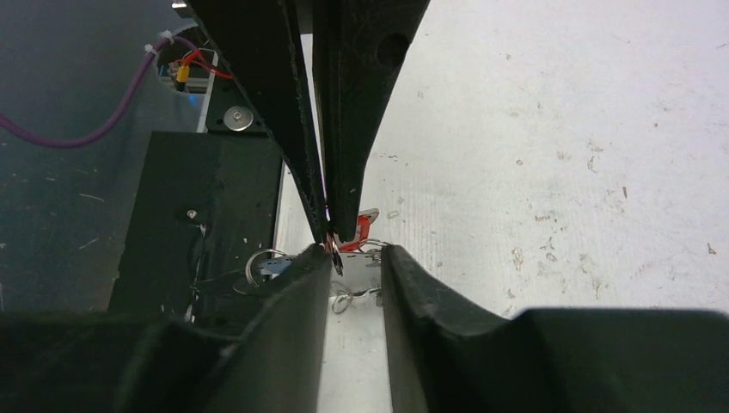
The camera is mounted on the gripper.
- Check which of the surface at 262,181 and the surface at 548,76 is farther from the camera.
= surface at 548,76
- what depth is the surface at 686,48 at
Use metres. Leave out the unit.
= 0.447
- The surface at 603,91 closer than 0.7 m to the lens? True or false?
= true
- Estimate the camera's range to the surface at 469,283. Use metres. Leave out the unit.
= 0.338
